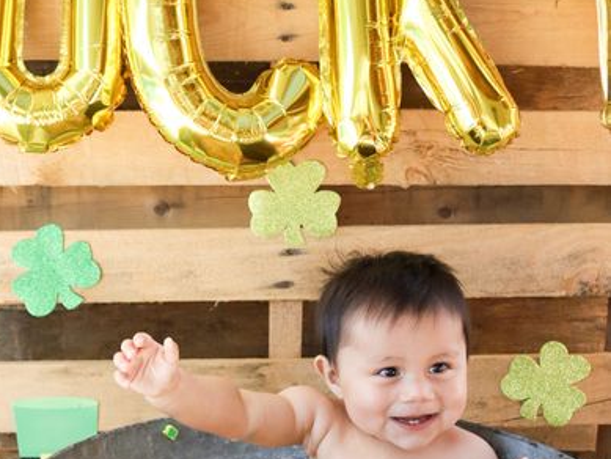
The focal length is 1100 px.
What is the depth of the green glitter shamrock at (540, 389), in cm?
176.5
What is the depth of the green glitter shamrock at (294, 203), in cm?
167.5
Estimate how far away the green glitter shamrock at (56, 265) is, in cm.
168.0
